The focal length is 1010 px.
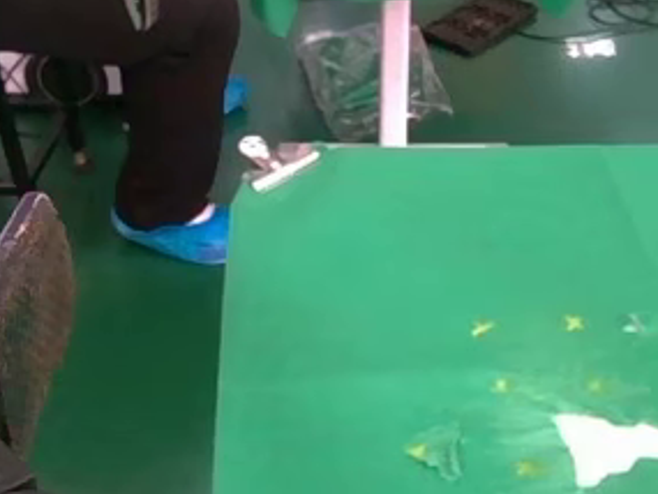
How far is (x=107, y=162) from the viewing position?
225.9 cm

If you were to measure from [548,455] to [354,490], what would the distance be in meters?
0.124

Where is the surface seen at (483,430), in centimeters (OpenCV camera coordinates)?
(9.9, 11.7, 66.0)

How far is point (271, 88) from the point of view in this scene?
242.5cm

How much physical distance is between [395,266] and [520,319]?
0.350 ft

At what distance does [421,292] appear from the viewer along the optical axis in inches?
30.08

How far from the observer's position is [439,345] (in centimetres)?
72.0

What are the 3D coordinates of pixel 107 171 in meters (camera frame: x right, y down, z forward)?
(-0.494, -0.170, 2.237)

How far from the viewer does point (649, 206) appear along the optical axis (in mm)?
839

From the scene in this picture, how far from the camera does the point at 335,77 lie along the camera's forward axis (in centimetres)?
243.8

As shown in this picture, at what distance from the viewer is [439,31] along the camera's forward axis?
2.678 m

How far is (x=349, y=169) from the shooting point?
0.891 metres

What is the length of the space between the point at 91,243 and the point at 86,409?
0.438 meters

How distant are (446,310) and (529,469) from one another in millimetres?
150

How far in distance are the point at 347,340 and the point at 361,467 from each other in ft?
0.366

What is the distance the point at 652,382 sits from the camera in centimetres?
68.6

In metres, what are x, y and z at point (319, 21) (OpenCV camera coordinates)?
(-0.026, -0.607, 2.668)

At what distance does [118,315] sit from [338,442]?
51.01 inches
